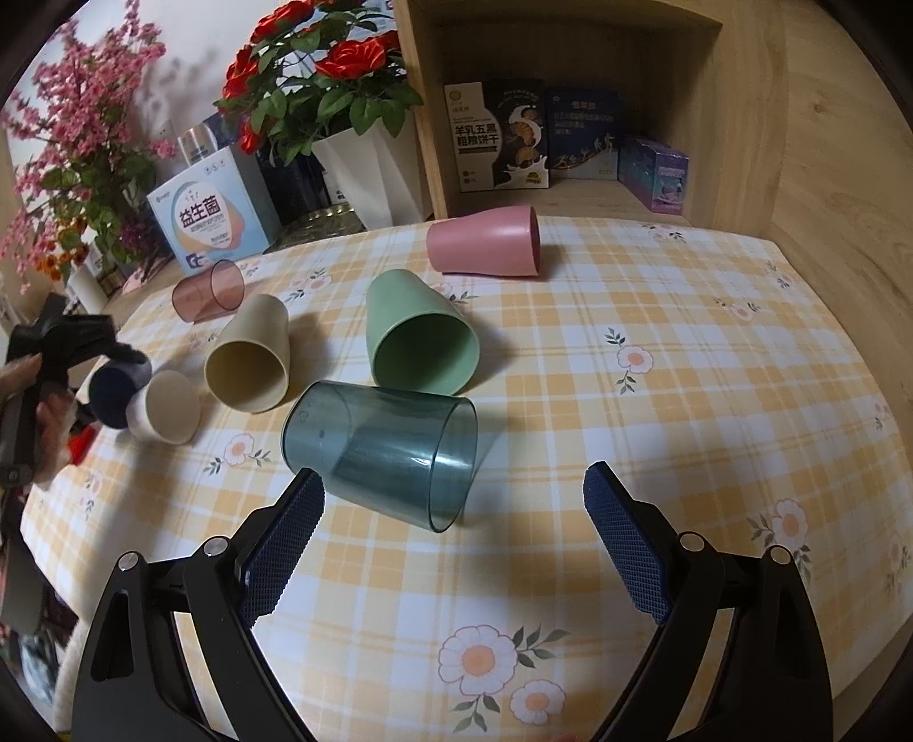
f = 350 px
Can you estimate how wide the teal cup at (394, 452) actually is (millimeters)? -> 61
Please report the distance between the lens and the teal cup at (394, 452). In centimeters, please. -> 15.0
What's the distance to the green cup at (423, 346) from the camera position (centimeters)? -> 27.4
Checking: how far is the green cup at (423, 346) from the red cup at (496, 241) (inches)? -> 4.7
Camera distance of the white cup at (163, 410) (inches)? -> 9.0
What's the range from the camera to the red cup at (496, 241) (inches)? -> 11.8
